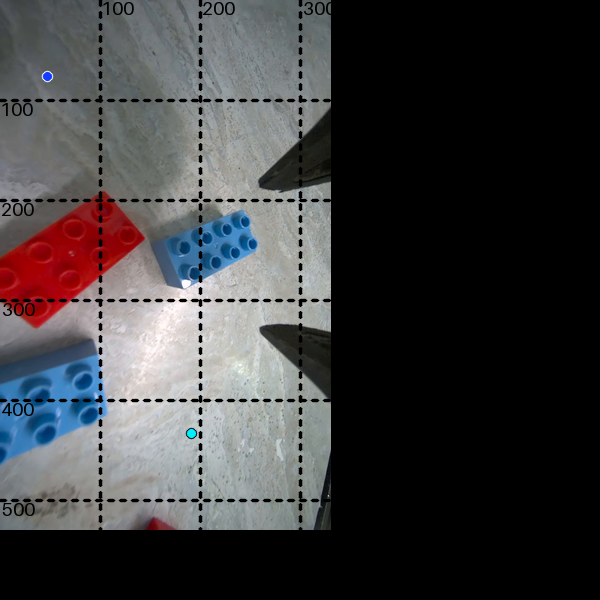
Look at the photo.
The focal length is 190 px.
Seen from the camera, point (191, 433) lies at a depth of 13.2 cm.
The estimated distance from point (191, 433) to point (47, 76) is 23.8 cm.
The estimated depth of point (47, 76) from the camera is 10.1 cm.
